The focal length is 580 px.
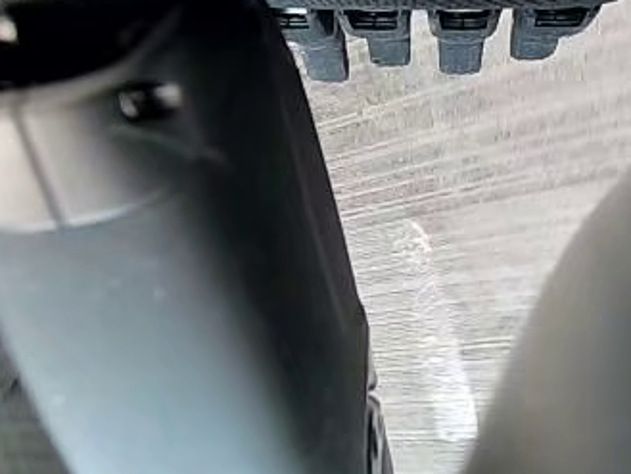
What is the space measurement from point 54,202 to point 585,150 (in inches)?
24.59

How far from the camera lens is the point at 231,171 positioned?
0.06 meters

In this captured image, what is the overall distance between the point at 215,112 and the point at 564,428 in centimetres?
12.7

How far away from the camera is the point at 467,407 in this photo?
764 mm

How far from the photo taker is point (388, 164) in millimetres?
732

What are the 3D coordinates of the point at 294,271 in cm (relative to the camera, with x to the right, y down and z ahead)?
(-0.2, 0.4, 6.6)

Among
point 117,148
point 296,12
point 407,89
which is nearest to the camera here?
point 117,148

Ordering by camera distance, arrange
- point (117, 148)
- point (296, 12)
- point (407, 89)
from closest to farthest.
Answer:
point (117, 148) < point (296, 12) < point (407, 89)

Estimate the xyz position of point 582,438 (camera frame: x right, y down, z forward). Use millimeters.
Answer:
(65, 49, 138)

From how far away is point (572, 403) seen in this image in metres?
0.15

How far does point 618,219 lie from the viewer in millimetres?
158

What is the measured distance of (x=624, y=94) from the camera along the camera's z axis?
0.55 m

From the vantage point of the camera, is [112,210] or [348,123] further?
[348,123]

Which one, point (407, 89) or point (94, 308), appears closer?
point (94, 308)

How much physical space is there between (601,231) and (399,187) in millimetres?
578

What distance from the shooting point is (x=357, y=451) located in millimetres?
77

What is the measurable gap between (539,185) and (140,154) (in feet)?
2.09

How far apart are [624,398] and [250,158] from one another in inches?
5.21

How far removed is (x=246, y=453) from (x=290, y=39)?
86mm

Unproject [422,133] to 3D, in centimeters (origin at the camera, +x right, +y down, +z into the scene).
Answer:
(13.1, -12.7, 69.3)

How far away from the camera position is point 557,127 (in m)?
0.60

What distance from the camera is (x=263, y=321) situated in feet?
0.21

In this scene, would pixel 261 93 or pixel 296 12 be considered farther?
pixel 296 12
